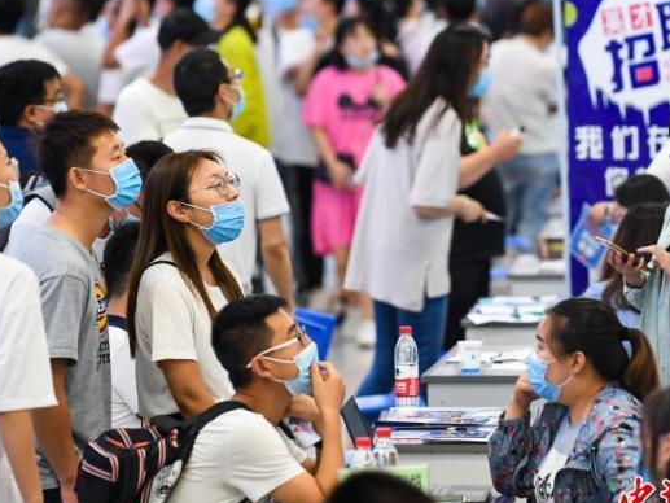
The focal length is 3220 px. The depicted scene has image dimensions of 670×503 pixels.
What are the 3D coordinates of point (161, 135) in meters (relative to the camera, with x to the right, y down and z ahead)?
(-0.69, -0.46, 12.88)

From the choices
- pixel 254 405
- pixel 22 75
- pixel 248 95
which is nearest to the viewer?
pixel 254 405

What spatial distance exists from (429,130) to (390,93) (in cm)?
471

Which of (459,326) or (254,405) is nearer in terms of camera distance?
(254,405)

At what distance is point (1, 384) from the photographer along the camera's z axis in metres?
6.48

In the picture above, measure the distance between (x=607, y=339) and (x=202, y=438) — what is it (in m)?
1.12

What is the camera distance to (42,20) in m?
22.3

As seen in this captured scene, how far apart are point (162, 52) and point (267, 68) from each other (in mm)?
4894

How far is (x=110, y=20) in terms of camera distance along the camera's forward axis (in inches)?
753

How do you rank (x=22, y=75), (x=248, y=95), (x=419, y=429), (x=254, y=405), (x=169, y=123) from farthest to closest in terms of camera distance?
(x=248, y=95)
(x=169, y=123)
(x=22, y=75)
(x=419, y=429)
(x=254, y=405)

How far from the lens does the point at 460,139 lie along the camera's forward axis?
12854mm

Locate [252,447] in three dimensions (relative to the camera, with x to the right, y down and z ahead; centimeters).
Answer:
(-18, 42, 696)

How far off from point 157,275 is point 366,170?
491 cm

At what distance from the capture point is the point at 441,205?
1251cm

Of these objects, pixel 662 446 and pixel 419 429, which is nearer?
pixel 662 446

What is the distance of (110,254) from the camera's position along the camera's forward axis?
364 inches

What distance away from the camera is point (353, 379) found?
614 inches

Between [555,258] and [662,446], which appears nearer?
[662,446]

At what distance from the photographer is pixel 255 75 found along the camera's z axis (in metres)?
15.9

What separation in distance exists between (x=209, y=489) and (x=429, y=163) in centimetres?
555

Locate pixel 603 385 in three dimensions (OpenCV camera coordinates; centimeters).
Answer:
(63, 32, 762)

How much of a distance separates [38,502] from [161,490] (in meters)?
0.46

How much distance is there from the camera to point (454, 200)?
12.6 meters
